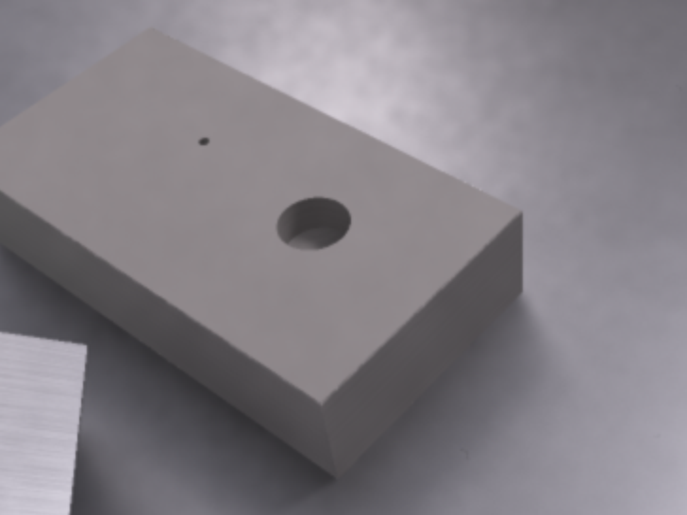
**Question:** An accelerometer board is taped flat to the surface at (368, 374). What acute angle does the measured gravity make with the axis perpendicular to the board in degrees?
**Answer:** 89 deg.

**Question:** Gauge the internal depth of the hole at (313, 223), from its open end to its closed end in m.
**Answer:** 0.015m.

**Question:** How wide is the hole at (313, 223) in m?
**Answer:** 0.026m.

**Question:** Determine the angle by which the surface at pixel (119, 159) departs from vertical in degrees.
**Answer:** 90 deg.

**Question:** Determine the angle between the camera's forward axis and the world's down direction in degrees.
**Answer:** 45 deg.

